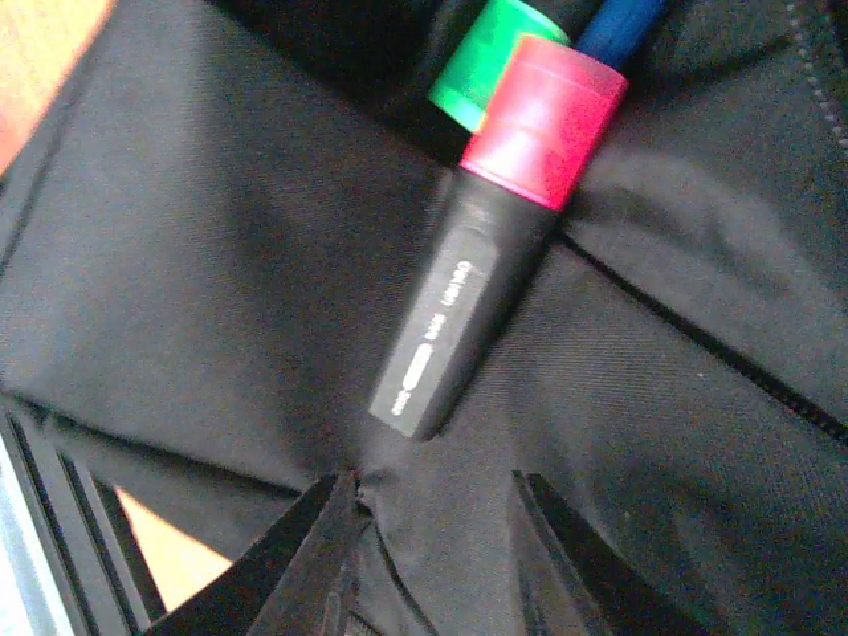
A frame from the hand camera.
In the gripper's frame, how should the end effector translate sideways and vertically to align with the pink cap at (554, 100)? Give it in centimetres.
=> right by 2.6 centimetres, up by 6.6 centimetres
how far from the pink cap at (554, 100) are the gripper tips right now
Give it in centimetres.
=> approx. 8.8 centimetres
